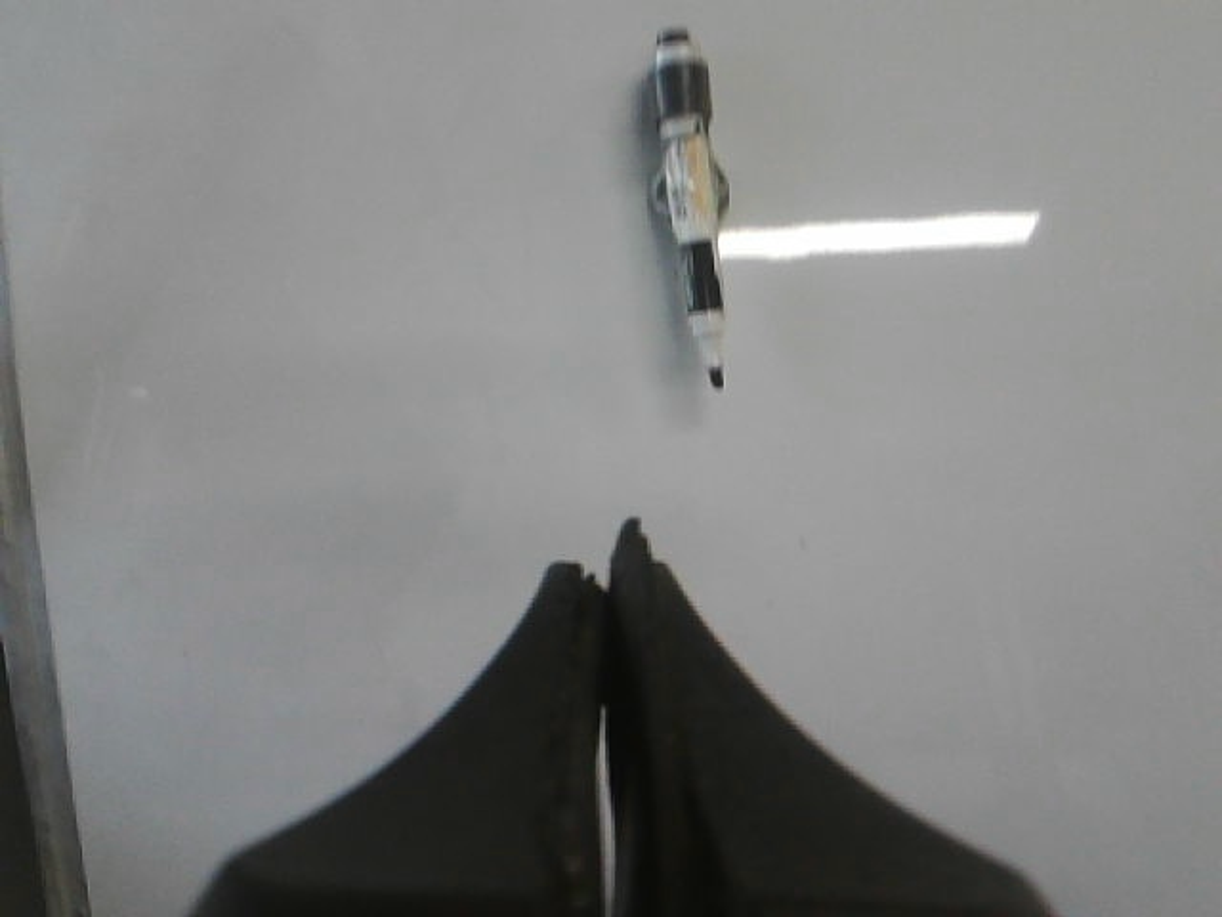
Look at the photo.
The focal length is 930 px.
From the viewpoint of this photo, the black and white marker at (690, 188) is 35.2 centimeters away.
